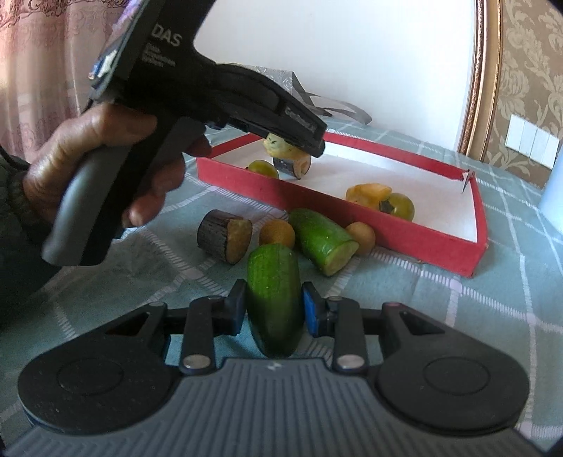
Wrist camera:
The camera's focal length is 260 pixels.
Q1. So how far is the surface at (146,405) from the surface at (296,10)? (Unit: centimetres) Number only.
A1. 100.8

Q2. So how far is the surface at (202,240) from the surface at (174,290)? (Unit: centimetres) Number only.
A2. 4.3

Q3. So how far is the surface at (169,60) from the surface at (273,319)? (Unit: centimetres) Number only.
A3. 12.5

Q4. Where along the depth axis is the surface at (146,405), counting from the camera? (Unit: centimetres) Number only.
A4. 3.9

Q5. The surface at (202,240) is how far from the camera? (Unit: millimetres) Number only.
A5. 190

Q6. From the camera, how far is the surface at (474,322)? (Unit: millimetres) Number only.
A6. 143

